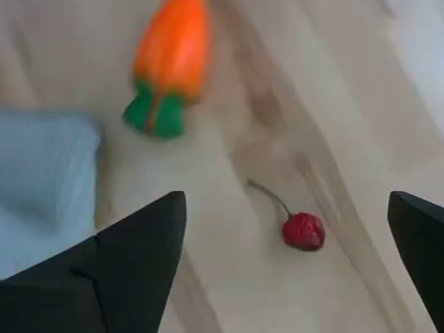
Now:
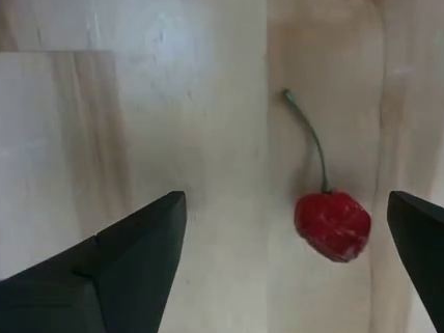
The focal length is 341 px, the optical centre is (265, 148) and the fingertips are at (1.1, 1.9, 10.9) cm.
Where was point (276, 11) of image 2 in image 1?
[228, 149]
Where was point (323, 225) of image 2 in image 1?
[297, 234]
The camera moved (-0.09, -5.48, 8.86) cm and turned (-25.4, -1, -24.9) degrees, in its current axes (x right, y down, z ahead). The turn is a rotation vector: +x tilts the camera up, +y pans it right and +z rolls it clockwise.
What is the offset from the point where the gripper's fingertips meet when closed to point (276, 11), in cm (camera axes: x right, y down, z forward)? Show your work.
Match in image 1: (228, 149)
Lens distortion: small
Without the rotation = (228, 149) rotated by (25.4, 1, 24.9) degrees = (269, -24)
Disparity in y = -24 − 11 = -35 px
Pixels from centre = -24 − 148 = -172 px
Depth = (focal length × move down − pixels from centre × move ahead) ÷ disparity = (341 × (-5.48) − (-172) × 8.86) ÷ (-35) = (-1868.68 − (-1523.92)) ÷ (-35) = -344.76 ÷ (-35) = 9.9 cm
Right of the camera = (x − centre x) × depth ÷ focal length = (276 − 265) × 9.9 ÷ 341 = 0.3 cm
Down from the camera = (y − centre y) × depth ÷ focal length = (11 − 148) × 9.9 ÷ 341 = -4.0 cm
Offset = (right, down, depth) − fingertips = (0.3, -4.0, 9.9) − (1.1, 1.9, 10.9) = (-0.8, -5.9, -1.0) cm
Would closing now pinch that exact spot? no
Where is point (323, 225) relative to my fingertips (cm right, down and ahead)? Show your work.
Match in image 1: (297, 234)
Lens distortion: small
Without the rotation = (297, 234) rotated by (25.4, 1, 24.9) degrees = (296, 92)
Disparity in y = 92 − 225 = -133 px
Pixels from centre = 92 − 148 = -56 px
Depth = (focal length × move down − pixels from centre × move ahead) ÷ disparity = (341 × (-5.48) − (-56) × 8.86) ÷ (-133) = (-1868.68 − (-496.16)) ÷ (-133) = -1372.52 ÷ (-133) = 10.3 cm
Right of the camera = (x − centre x) × depth ÷ focal length = (323 − 265) × 10.3 ÷ 341 = 1.8 cm
Down from the camera = (y − centre y) × depth ÷ focal length = (225 − 148) × 10.3 ÷ 341 = 2.3 cm
Offset = (right, down, depth) − fingertips = (1.8, 2.3, 10.3) − (1.1, 1.9, 10.9) = (0.7, 0.4, -0.6) cm
Would closing now pinch that exact spot? yes
